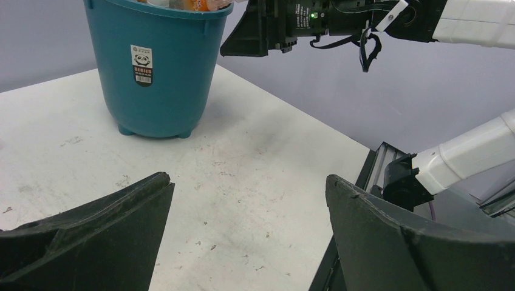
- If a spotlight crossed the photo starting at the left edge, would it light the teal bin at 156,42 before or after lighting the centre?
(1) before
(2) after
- 1
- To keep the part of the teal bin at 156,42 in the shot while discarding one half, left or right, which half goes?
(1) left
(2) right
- 2
